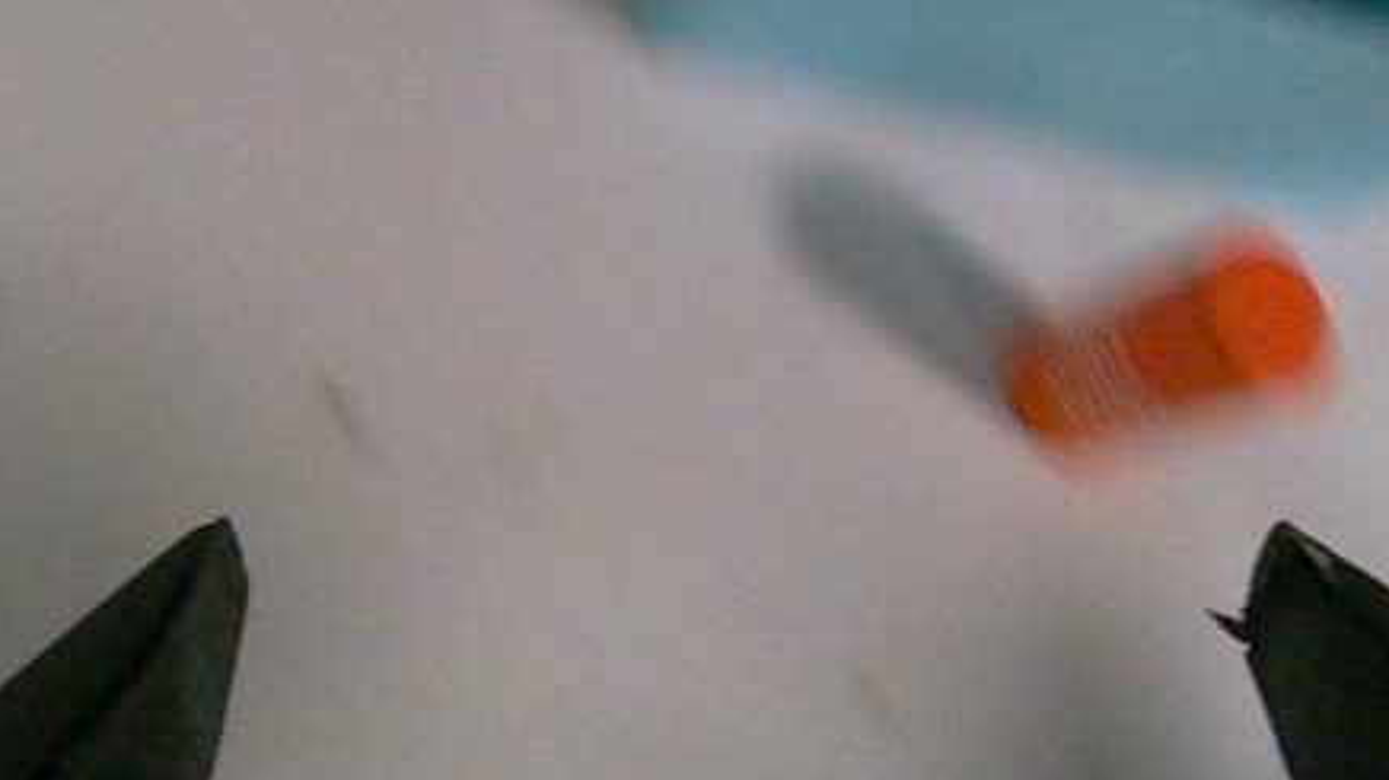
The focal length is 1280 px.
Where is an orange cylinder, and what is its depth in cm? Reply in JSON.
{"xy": [1231, 323], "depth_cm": 31.6}
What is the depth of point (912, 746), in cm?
34.2
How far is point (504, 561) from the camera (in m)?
0.316
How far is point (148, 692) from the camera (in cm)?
8.2
